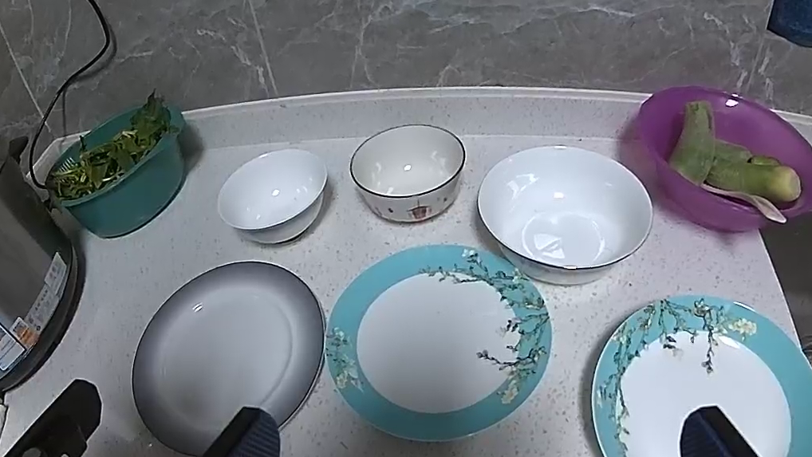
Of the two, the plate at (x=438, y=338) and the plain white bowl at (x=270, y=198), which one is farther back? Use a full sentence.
When the plate at (x=438, y=338) and the plain white bowl at (x=270, y=198) are compared by camera distance, the farther is the plain white bowl.

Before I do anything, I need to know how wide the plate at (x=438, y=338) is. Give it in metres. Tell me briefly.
The plate at (x=438, y=338) has a width of 0.189 m.

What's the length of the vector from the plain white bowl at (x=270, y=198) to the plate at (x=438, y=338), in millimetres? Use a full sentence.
Between the plain white bowl at (x=270, y=198) and the plate at (x=438, y=338), the distance is 258 mm.

